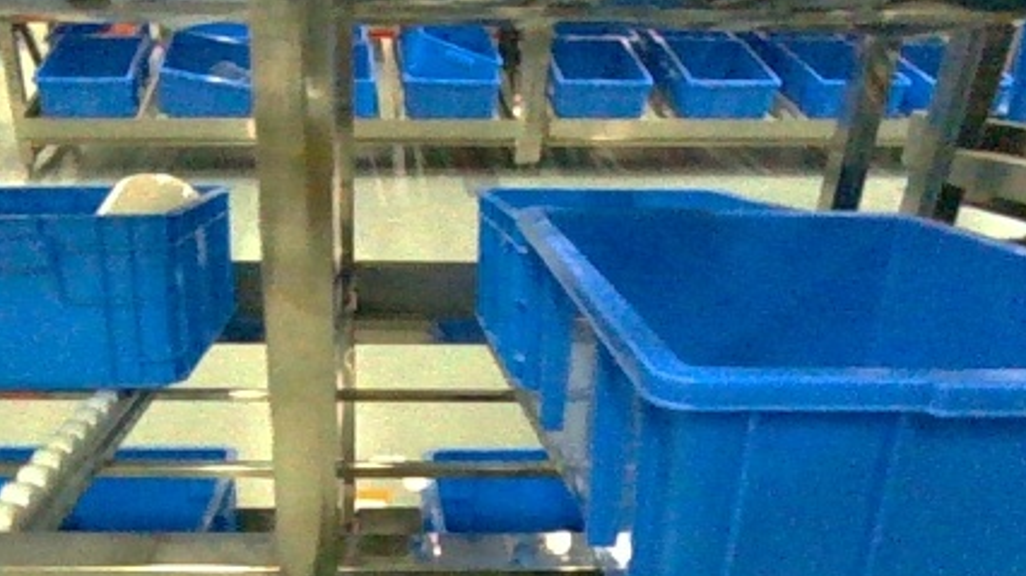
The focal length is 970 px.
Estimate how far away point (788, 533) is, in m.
0.444
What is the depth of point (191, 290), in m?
0.984
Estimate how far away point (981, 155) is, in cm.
113.0
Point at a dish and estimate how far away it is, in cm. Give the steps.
Position in the image: (148, 194)
Edge pixels: (108, 194), (195, 191)
Size in the image = √((195 − 108)² + (194 − 191)²) = 87 px
Actual size ≈ 10.7 cm
Distance = focal length × actual size / size in the image = 970 × 10.7 / 87 = 119.3 cm
